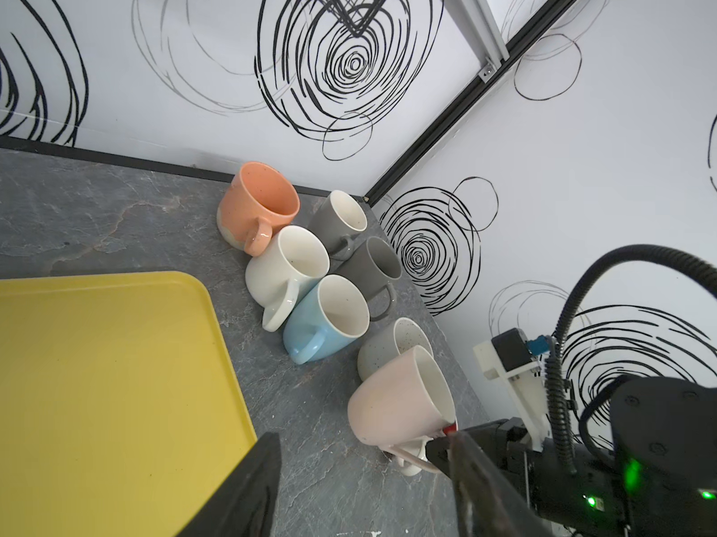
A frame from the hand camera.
Q1. To narrow the gripper's gap from the handle near (277, 312), is a move to the left or to the right needed?
A. right
B. left
A1. B

Q2. Is the orange mug near (248, 200) hovering to the left of the claw?
A. Yes
B. No
A2. A

Q3. Would a 6cm advance of the gripper push its fingertips past the spot where they're even with the yellow tray near (95, 426)?
A. No
B. Yes
A3. A

Q4. Is the white mug near (292, 263) situated within 10cm of the tips of the gripper's fingers, straight-line?
A. Yes
B. No
A4. B

Q5. In the camera view, which horizontal direction from the yellow tray near (95, 426) is the gripper in?
A. right
B. left
A5. A

Q6. What 3D move in camera directions (left/right, up/down, forward/back) takes the blue mug near (331, 300) to the position of the yellow tray near (95, 426)?
A. 17.6cm to the right, then 8.3cm up, then 14.6cm back
B. 17.6cm to the left, then 8.3cm down, then 14.6cm back
C. 17.6cm to the right, then 8.3cm down, then 14.6cm back
D. 17.6cm to the left, then 8.3cm up, then 14.6cm back
A6. B

Q7. Choose farther or closer: relative to the camera, which way must the yellow tray near (95, 426) move to reach the handle near (277, 312)?
A. farther
B. closer
A7. A

